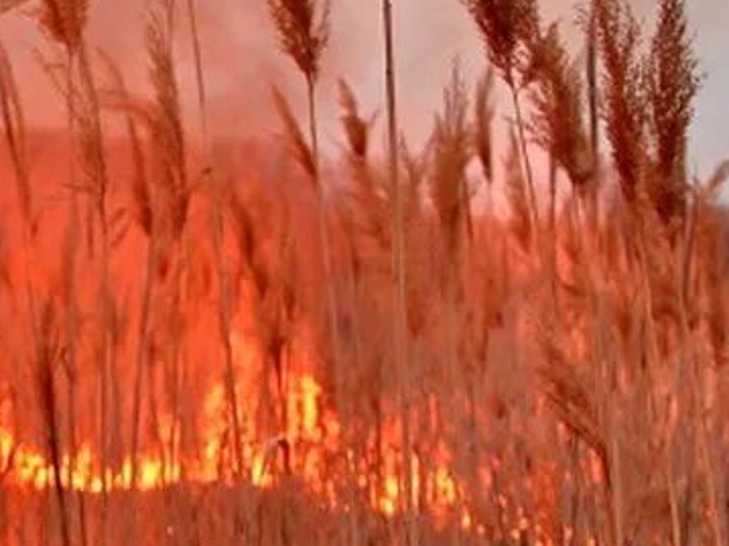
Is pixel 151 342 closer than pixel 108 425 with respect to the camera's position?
No

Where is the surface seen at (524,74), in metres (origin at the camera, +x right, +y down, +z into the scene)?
(0.23, -0.29, 2.60)

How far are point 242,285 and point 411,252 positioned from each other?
1.59ft

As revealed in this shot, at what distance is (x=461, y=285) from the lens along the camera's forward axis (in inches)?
205

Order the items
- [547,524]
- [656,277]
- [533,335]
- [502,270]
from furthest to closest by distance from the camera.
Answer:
[502,270], [656,277], [547,524], [533,335]

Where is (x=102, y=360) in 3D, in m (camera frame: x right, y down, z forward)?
(-0.47, 0.16, 3.13)

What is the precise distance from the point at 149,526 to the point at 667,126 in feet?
5.82

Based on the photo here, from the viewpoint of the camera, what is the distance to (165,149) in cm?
285

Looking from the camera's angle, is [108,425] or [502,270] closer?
[108,425]

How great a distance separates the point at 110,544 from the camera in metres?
2.87

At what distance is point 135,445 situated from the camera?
9.85ft

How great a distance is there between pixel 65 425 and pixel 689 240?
55.4 inches

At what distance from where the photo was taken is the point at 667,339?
15.5 ft

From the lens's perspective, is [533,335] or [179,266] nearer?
[533,335]

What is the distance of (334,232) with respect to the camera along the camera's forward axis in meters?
4.77

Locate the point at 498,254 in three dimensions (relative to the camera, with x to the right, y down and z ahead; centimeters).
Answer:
(42, -6, 570)

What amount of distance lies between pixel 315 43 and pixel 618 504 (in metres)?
0.79

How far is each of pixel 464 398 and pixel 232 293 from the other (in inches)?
42.4

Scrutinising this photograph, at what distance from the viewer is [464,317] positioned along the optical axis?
523 centimetres

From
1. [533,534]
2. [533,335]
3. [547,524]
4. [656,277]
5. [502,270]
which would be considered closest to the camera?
[533,335]

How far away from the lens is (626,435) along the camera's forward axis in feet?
10.1

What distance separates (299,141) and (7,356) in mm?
938

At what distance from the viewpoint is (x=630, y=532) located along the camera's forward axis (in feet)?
8.95
